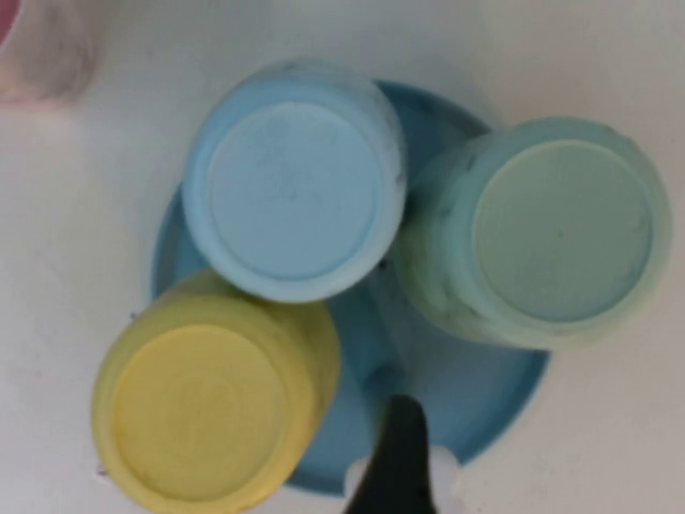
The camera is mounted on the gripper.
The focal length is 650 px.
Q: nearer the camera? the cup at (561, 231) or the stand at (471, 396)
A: The cup
